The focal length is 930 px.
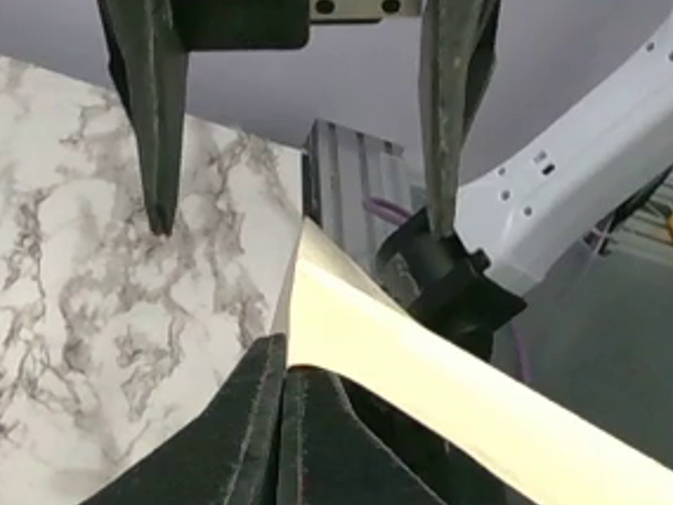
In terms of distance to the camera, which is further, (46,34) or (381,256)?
(46,34)

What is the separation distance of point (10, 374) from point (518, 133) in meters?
0.53

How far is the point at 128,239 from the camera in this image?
2.192 ft

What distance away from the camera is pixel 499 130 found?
0.88 m

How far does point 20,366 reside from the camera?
551mm

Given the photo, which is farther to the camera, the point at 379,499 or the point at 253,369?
the point at 253,369

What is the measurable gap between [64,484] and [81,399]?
0.06 m

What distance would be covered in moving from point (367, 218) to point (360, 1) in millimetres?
529

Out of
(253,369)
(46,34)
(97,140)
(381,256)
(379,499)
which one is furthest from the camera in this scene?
(46,34)

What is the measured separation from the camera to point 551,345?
2.560 ft

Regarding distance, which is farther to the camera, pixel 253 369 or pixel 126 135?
pixel 126 135

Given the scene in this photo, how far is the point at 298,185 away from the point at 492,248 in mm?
293

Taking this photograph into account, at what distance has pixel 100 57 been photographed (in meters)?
0.80

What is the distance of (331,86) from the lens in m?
0.85

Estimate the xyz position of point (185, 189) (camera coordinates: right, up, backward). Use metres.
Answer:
(-0.120, 0.050, -0.735)

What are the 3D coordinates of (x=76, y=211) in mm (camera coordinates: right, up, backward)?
(-187, 30, -666)

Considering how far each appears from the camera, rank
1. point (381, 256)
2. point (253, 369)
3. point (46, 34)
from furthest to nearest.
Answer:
point (46, 34), point (381, 256), point (253, 369)

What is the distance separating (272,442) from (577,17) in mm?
772

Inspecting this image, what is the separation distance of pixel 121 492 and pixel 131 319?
0.54m

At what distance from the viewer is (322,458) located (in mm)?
93

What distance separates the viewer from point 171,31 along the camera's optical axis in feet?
0.77

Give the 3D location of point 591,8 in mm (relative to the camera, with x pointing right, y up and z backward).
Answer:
(221, 212, -799)

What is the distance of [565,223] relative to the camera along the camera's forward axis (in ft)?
1.76
